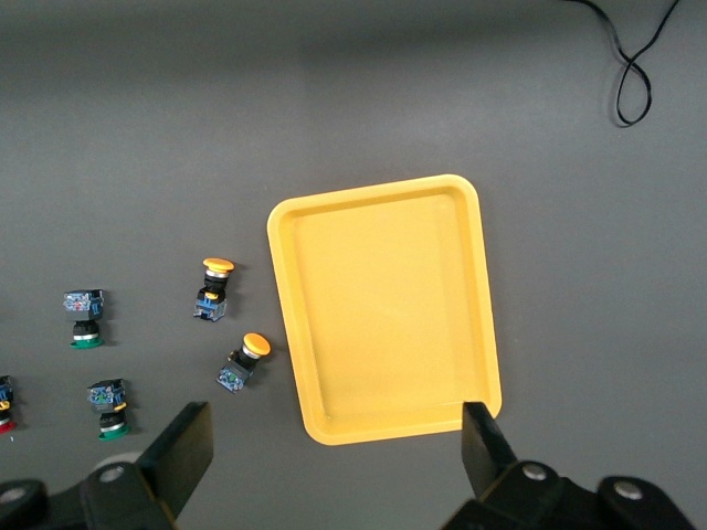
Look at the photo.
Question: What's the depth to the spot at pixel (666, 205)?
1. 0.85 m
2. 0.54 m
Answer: 2.

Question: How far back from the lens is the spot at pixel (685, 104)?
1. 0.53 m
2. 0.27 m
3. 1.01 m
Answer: 1.

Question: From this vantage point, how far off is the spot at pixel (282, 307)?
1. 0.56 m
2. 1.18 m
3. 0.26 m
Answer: 1.

